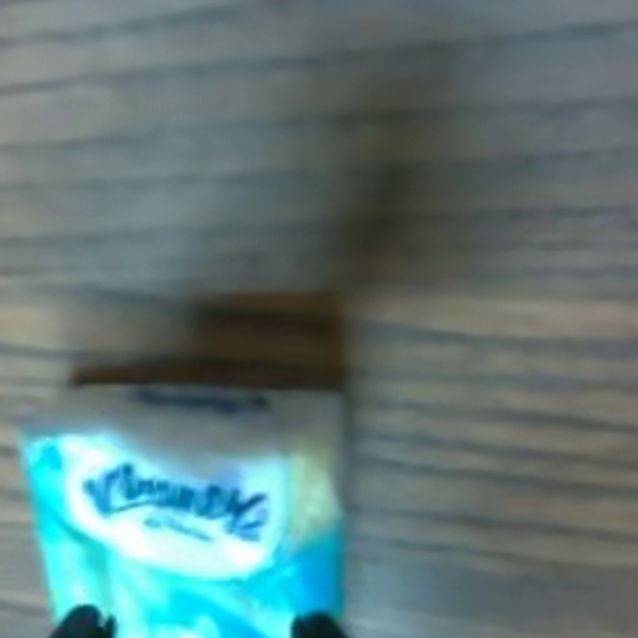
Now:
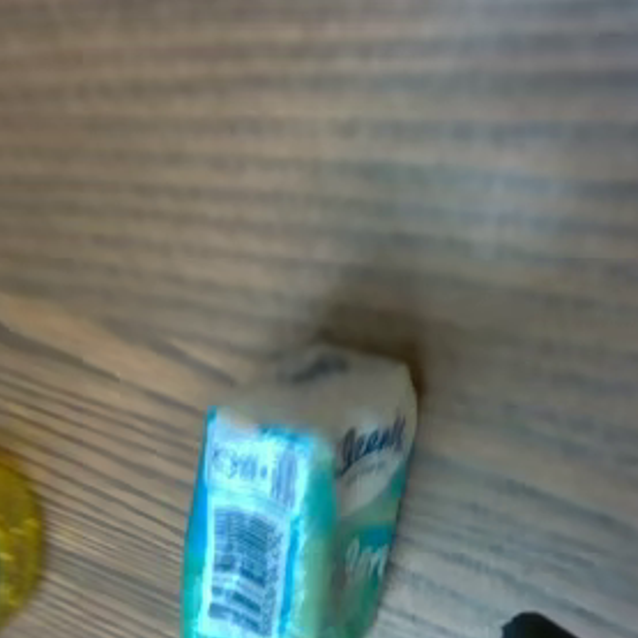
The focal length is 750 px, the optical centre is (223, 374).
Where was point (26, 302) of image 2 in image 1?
out of view
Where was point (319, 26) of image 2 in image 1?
out of view
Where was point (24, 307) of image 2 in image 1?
out of view
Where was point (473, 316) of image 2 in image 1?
out of view
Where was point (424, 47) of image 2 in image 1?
out of view
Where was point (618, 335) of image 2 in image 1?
out of view
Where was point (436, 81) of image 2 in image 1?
out of view
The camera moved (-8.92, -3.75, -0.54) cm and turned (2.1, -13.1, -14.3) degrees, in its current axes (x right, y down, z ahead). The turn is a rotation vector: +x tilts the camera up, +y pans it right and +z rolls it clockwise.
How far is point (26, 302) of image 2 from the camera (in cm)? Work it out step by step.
Same point in image 1: out of view, so can't triangulate
Depth by eye ≈ 20.2 cm
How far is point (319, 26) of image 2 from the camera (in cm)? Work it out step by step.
Same point in image 1: out of view, so can't triangulate
Depth by eye ≈ 15.2 cm
